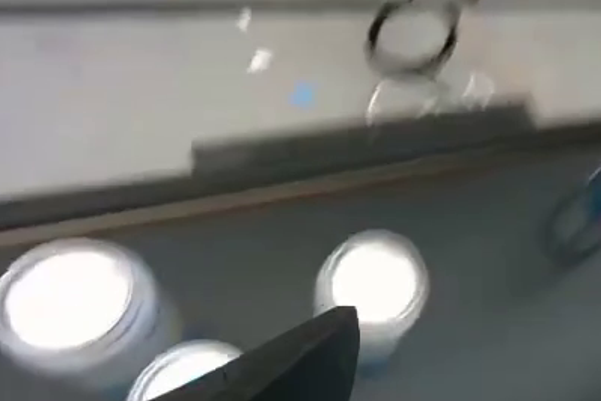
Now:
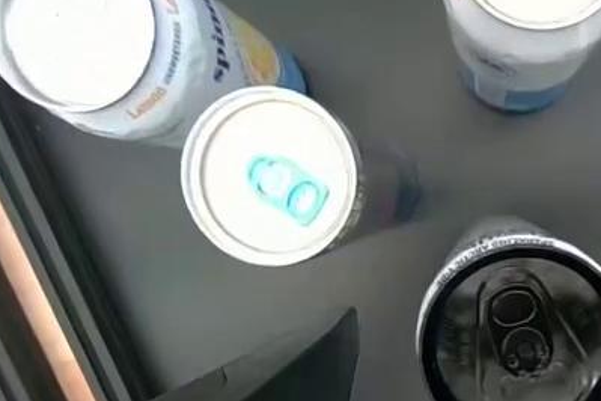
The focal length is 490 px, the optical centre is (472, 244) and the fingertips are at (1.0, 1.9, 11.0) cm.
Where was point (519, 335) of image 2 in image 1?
out of view
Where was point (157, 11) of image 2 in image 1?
[128, 294]
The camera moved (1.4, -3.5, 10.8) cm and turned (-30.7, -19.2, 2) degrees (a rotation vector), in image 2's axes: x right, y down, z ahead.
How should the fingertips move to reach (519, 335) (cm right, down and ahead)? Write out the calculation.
Same point in image 1: out of view, so can't triangulate
Depth by eye ≈ 12.4 cm
Right of the camera = (x - centre x) · depth / focal length = (519 - 472) · 12.4 / 490 = 1.2 cm
Down from the camera = (y - centre y) · depth / focal length = (335 - 244) · 12.4 / 490 = 2.3 cm
From the fingertips = (right, down, depth) - fingertips = (1.2, 2.3, 12.4) - (1.0, 1.9, 11.0) = (0.2, 0.4, 1.4) cm
Is that point where the fingertips would close? maybe
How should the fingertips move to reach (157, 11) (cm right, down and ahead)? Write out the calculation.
Same point in image 1: (128, 294)
Lens distortion: small
With the camera's turn undone = (128, 294) rotated by (30.7, 19.2, -2) degrees = (315, 38)
Disparity in x = 315 - 157 = 158 px
Pixels from centre = 315 - 472 = -157 px
Depth = (focal length · move right - pixels from centre · move ahead) / disparity = (490 · 1.4 - (-157) · 10.8) / 158 = (686 - (-1695.6)) / 158 = 2381.6 / 158 = 15.1 cm
Right of the camera ≈ -9.9 cm
Down from the camera ≈ -7.3 cm
From the fingertips = (right, down, depth) - fingertips = (-9.9, -7.3, 15.1) - (1.0, 1.9, 11.0) = (-10.9, -9.2, 4.1) cm
Is that point where the fingertips would close? no
